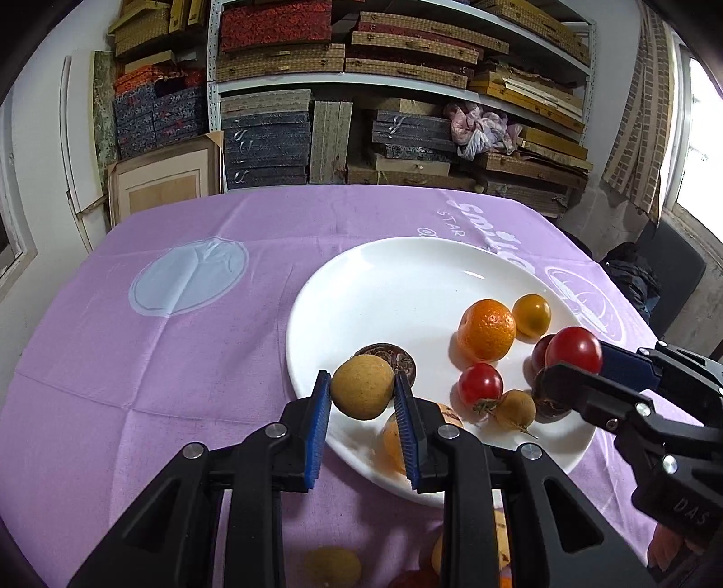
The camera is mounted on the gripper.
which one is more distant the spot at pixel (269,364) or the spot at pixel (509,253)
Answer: the spot at pixel (509,253)
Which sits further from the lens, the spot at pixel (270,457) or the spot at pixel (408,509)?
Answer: the spot at pixel (408,509)
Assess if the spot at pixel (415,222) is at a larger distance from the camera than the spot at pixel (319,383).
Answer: yes
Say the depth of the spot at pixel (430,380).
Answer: 19.6 cm
